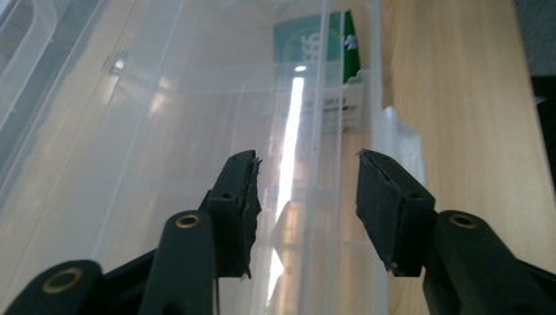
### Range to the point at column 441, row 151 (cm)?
about 26.7 cm

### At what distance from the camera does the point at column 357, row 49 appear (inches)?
about 9.9 in

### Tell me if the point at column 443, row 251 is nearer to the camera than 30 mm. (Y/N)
N

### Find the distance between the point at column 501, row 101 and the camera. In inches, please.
about 10.7 in

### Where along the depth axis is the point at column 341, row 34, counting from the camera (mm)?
about 254 mm

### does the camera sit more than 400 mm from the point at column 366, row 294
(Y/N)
N

